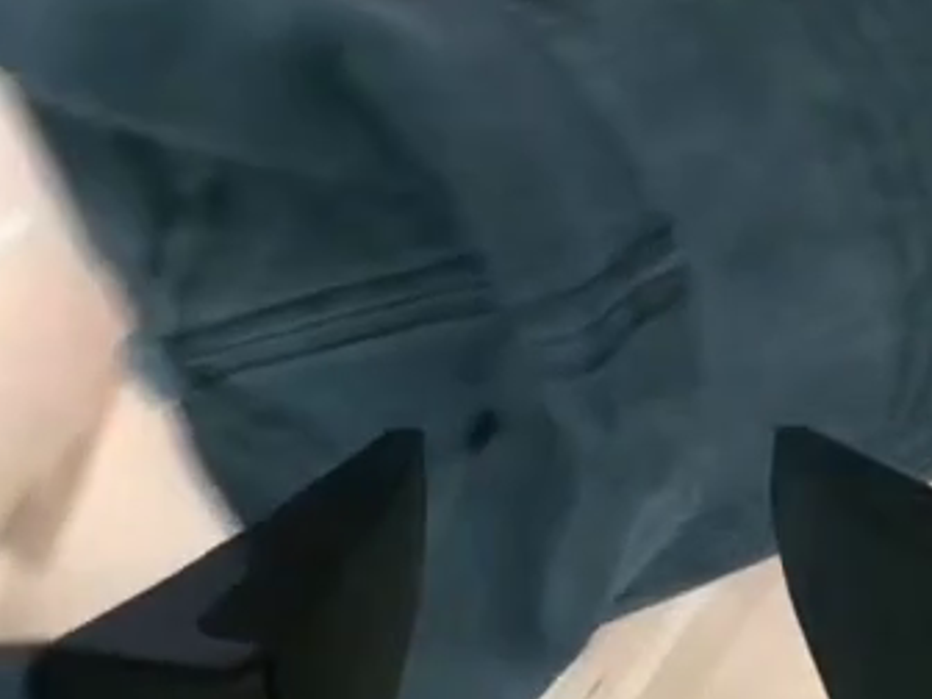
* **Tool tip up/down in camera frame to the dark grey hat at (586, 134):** up
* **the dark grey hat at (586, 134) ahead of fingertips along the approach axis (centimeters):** 8.0
